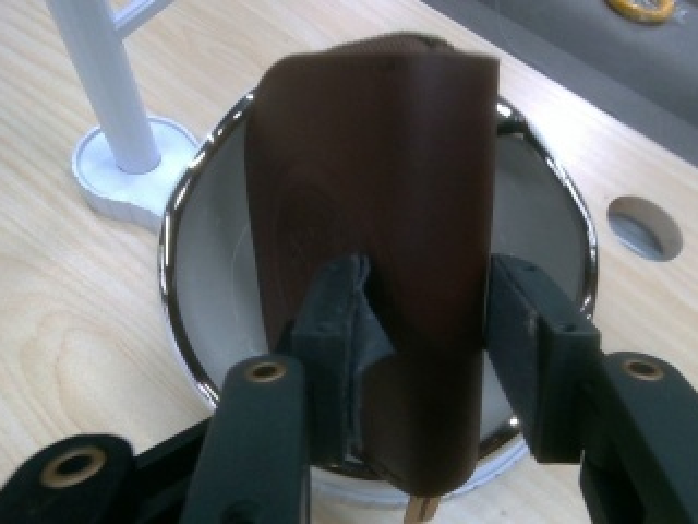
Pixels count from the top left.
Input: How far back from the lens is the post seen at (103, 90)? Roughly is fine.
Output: 8 inches
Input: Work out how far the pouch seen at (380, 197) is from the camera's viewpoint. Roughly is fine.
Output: 3 inches
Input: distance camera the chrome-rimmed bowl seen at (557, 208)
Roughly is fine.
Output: 6 inches
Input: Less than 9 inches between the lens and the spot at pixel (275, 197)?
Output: yep
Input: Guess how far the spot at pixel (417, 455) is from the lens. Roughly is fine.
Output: 4 inches
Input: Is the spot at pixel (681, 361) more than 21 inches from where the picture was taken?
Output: nope
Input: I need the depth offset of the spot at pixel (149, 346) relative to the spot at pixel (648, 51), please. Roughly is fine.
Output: -58 inches
